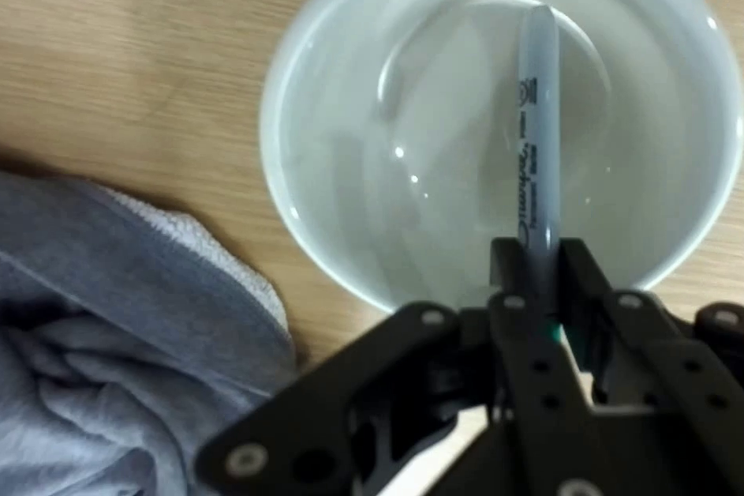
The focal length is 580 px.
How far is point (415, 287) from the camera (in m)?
0.20
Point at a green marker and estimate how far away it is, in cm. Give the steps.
Position in the image: (540, 133)
Edges: (517, 155), (559, 155)
Apparent size = 559 - 517 = 42 px
Real size ~ 1.2 cm
Depth = focal length * real size / apparent size = 580 * 1.2 / 42 = 16.6 cm
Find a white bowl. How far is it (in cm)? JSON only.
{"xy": [656, 133], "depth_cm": 17.5}
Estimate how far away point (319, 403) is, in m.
0.10
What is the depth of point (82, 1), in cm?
19.9
